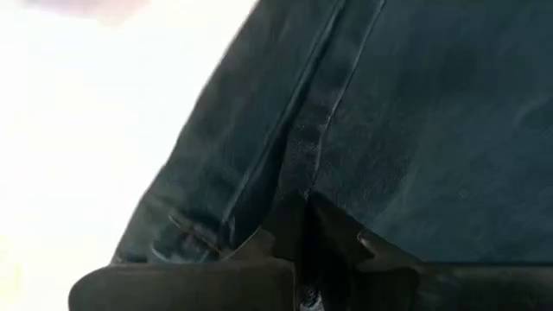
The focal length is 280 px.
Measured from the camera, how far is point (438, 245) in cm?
15.7

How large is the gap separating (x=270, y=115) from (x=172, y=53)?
79mm

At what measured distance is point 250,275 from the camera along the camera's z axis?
0.114 feet

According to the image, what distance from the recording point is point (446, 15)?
139 mm

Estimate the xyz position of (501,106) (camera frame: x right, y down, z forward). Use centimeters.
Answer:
(11.8, -2.7, 14.7)

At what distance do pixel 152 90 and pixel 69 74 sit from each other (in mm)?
53

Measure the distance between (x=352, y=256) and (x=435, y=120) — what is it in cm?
11.9

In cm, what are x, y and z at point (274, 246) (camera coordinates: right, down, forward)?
(-0.1, 2.0, 6.5)

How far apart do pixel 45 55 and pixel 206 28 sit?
0.101m

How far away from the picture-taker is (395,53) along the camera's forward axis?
5.58 inches

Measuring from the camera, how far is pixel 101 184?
0.182 metres

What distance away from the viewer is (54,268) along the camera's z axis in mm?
190

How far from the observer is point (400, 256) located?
2.36 inches

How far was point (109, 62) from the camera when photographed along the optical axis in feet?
0.562

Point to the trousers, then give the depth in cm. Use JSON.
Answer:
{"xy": [302, 160], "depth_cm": 14.2}
